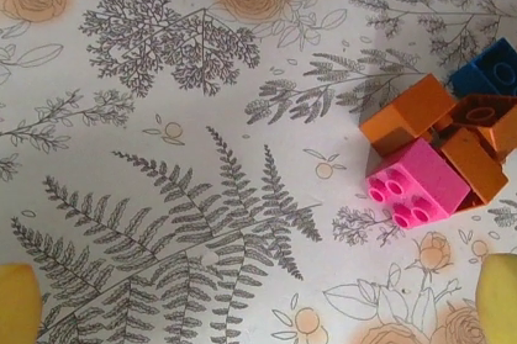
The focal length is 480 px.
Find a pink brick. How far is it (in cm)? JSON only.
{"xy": [423, 190], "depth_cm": 20.3}
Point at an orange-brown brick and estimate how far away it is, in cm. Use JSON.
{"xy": [421, 107], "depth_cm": 21.9}
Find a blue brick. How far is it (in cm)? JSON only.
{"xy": [497, 70], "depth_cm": 25.7}
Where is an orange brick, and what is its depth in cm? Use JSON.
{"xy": [492, 116], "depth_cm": 23.4}
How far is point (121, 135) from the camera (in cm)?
21.1
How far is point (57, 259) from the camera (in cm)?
18.6
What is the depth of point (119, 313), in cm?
18.4
